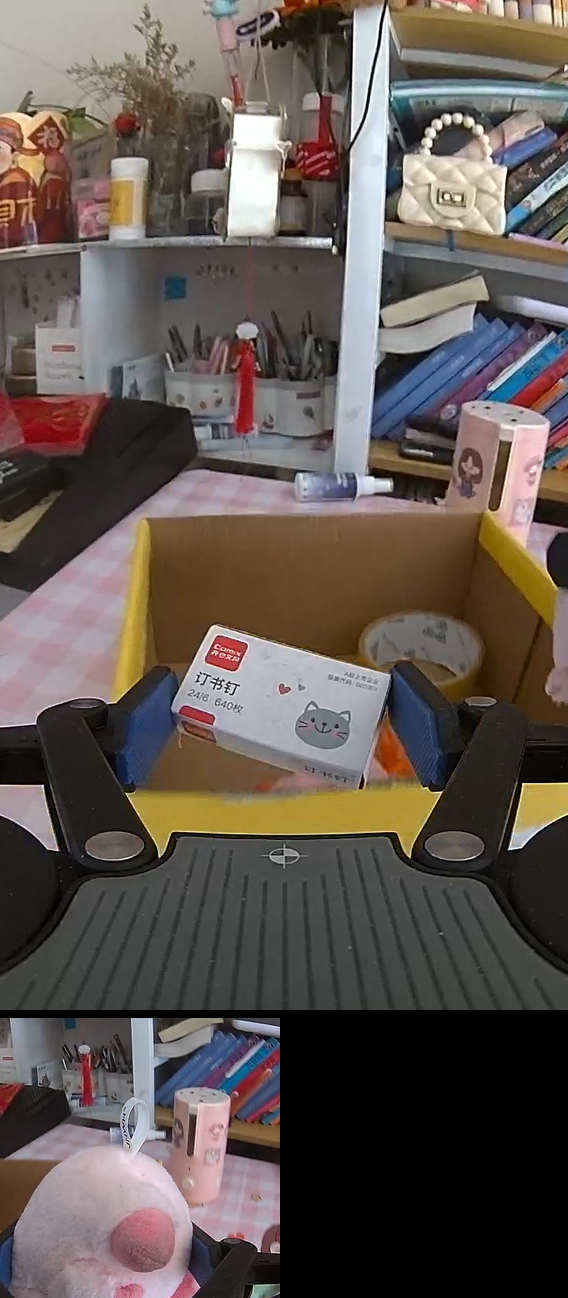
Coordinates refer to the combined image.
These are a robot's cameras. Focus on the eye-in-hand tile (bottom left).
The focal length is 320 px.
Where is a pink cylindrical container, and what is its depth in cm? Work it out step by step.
Location: (199, 1147)
Edges: (171, 1142), (225, 1150)
Size in pixels = √((225 - 171)² + (1150 - 1142)²) = 55 px
Real size ≈ 8.0 cm
Depth = focal length · real size / size in pixels = 320 · 8.0 / 55 = 46.5 cm
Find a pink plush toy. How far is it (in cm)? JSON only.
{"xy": [101, 1228], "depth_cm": 9.1}
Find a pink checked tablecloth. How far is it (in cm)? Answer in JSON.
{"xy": [263, 1190], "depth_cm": 48.4}
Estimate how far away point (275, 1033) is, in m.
0.515
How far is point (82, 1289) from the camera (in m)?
0.090
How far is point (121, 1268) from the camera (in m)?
0.091
